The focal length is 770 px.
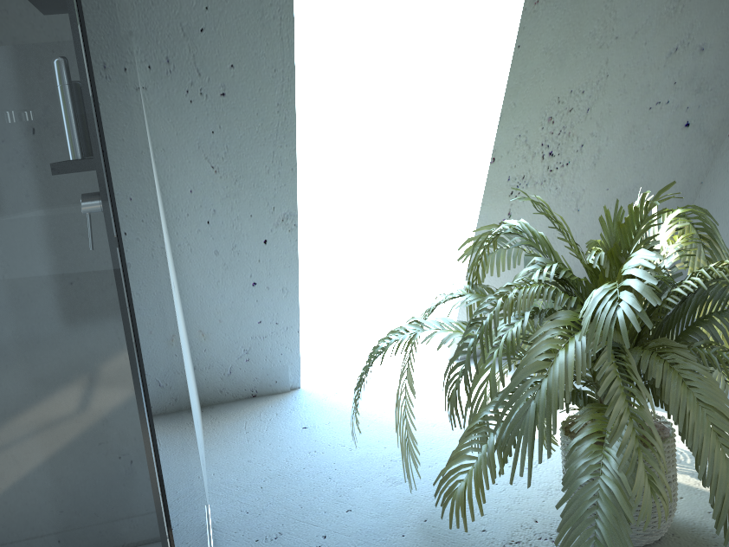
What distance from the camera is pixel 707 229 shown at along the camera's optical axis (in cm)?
193

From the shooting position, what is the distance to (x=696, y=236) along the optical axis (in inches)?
77.6

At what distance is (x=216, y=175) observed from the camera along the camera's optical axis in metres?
2.34

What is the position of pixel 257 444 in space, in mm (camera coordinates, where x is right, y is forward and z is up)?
(-381, 2744, -608)

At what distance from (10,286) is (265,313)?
2.11 metres

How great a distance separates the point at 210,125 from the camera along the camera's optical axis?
2.21 m

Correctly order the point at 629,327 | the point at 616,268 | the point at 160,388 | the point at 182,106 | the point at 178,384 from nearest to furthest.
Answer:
the point at 160,388, the point at 178,384, the point at 616,268, the point at 629,327, the point at 182,106

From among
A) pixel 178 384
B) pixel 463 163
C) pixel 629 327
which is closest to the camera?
pixel 178 384

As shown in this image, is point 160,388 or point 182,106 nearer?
point 160,388

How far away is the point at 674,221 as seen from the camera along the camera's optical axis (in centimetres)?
199

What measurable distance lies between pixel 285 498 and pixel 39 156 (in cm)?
175

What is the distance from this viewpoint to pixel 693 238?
6.39ft

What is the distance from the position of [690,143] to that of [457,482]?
1804 mm

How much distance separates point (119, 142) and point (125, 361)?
1.05 ft

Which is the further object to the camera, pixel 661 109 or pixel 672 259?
pixel 661 109

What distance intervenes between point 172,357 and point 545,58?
1481 mm

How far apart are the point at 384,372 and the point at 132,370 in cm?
254

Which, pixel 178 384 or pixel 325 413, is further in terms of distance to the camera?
pixel 325 413

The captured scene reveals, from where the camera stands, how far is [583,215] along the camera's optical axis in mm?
2929

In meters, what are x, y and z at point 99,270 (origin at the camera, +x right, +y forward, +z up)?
(-0.29, 0.83, 0.00)

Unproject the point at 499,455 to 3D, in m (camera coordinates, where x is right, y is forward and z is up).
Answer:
(0.27, 1.56, -0.37)

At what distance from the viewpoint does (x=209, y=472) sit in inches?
101

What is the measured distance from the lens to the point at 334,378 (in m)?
3.34
